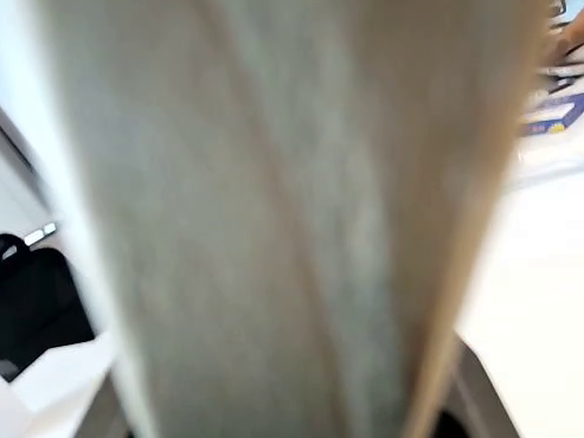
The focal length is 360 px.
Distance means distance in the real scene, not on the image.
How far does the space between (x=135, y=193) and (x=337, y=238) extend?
2.6 centimetres

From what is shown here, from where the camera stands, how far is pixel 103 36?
0.134 feet

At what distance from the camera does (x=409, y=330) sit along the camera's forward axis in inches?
2.00

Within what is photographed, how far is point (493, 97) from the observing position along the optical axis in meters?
0.045

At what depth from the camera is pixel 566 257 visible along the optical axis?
1.117 ft

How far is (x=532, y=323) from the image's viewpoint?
29.4cm

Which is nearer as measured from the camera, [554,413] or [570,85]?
[554,413]

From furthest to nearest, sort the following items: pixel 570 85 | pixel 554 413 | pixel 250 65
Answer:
1. pixel 570 85
2. pixel 554 413
3. pixel 250 65

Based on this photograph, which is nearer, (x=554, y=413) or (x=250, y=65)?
(x=250, y=65)

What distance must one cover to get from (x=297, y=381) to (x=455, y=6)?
0.170ft

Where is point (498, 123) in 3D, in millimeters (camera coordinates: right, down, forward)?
(25, -12, 45)

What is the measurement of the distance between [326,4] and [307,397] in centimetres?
5.2

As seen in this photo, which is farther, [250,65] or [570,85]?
[570,85]

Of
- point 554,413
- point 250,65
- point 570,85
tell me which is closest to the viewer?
point 250,65

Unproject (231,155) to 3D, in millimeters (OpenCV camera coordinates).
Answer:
(-7, -8, 44)

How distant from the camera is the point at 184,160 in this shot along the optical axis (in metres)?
0.044

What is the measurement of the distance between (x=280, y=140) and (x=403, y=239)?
0.068 feet

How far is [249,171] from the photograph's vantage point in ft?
0.147

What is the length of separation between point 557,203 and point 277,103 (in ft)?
1.596

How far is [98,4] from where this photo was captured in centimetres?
4.0

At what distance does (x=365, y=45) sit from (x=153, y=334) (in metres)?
0.046

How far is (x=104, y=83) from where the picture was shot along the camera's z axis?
4.2cm

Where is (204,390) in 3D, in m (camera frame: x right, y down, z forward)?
(-0.013, 0.025, 0.051)
